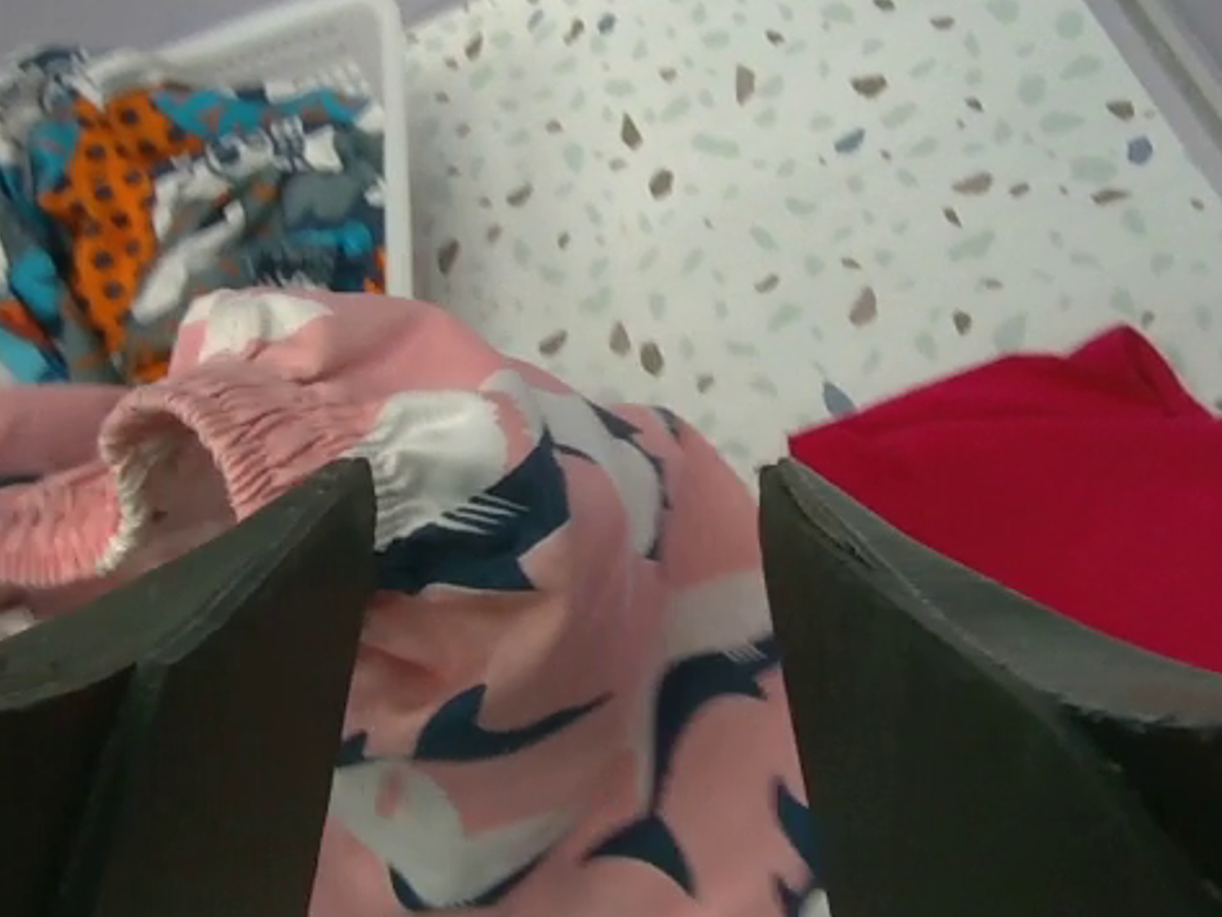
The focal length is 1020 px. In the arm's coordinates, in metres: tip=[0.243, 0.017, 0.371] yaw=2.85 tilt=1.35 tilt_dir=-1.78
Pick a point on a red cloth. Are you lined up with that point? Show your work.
Red cloth: at (1202, 535)
Going straight down, the gripper lands at: (847, 732)
Offset right in the image ≈ 0.158 m
Offset up in the image ≈ 0.072 m
Image right, in the arm's axes = (cos(yaw), sin(yaw)) = (cos(2.85), sin(2.85)) = (-0.958, 0.287)
Image up, in the arm's axes = (-sin(yaw), cos(yaw)) = (-0.287, -0.958)
Move = offset right × image right + offset up × image up = 0.158 × (-0.958, 0.287) + 0.072 × (-0.287, -0.958) = (-0.172, -0.024) m
Target = tip + move = (0.243, 0.017) + (-0.172, -0.024) = (0.071, -0.007) m
Length of the move = √((-0.172)² + (-0.024)²) = 0.174 m
Lined up (within 0.02 m)? 0.174 ≥ 0.02, so no
